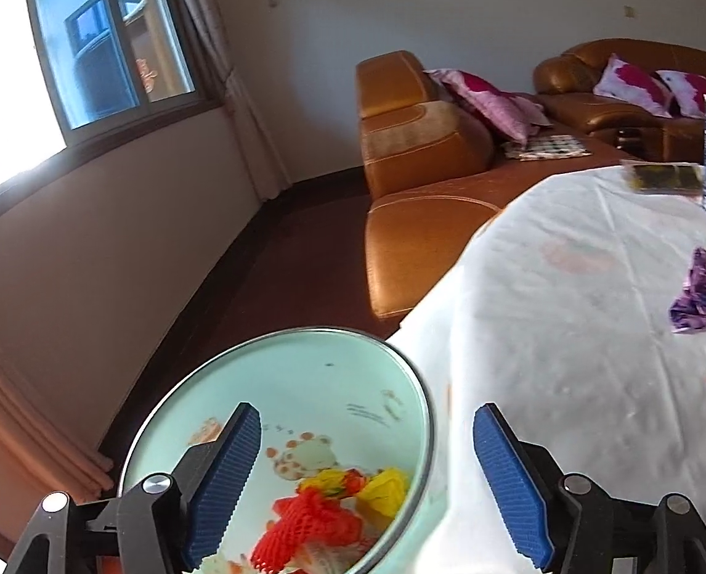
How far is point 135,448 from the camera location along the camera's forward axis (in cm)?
22.9

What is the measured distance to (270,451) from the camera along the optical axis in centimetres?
34.4

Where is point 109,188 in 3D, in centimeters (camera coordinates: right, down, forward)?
(-92.6, -38.8, 120.5)

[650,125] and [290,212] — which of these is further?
[290,212]

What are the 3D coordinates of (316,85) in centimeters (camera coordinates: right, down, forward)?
(-25.9, -138.6, 234.8)

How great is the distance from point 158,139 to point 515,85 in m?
2.264

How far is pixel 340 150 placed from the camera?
259.3cm

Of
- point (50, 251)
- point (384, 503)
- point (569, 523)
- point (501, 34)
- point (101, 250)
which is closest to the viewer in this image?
point (569, 523)

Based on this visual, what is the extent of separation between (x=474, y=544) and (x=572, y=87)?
2538 millimetres

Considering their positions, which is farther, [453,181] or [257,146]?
[257,146]

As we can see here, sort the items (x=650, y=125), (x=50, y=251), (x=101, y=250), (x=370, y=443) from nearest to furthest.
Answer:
(x=370, y=443) → (x=50, y=251) → (x=101, y=250) → (x=650, y=125)

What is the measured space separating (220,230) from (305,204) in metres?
0.822

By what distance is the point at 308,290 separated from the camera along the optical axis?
5.452ft

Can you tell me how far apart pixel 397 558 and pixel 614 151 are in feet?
4.817

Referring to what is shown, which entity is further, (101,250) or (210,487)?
(101,250)

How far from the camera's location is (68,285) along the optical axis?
38.01 inches

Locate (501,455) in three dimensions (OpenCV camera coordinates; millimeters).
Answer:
(38, 42, 85)

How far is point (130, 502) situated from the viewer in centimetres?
6.0

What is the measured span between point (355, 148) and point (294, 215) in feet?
2.131

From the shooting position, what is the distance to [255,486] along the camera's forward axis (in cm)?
33.1

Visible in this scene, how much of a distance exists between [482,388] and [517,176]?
3.363 feet

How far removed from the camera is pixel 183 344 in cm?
148.8

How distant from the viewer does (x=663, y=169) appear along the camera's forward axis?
31.6 cm
